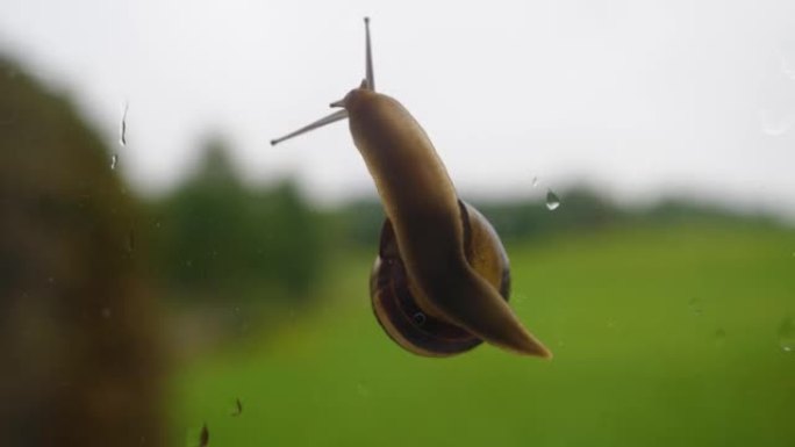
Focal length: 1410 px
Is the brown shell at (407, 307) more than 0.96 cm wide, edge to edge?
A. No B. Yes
B
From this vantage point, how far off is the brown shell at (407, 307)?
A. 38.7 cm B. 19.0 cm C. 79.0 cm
B
